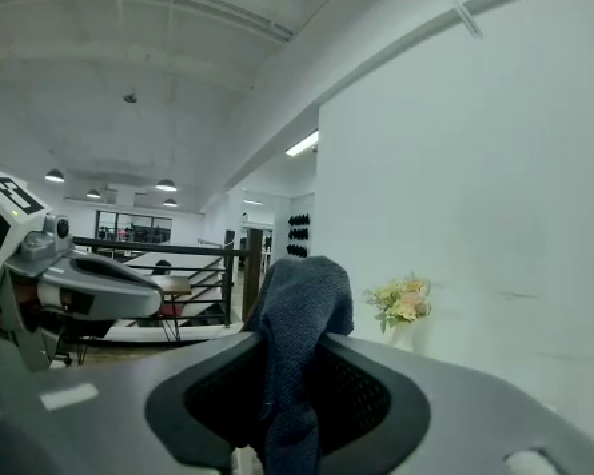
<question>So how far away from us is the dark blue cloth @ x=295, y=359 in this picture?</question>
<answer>9.2 cm</answer>
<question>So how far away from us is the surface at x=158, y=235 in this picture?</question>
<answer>487.3 cm</answer>
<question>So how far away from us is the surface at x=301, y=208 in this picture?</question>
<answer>469.3 cm</answer>
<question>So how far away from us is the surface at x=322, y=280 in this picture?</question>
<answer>11.6 cm</answer>
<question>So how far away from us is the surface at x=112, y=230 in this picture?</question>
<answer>455.9 cm</answer>
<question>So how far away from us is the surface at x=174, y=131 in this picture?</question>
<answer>353.9 cm</answer>
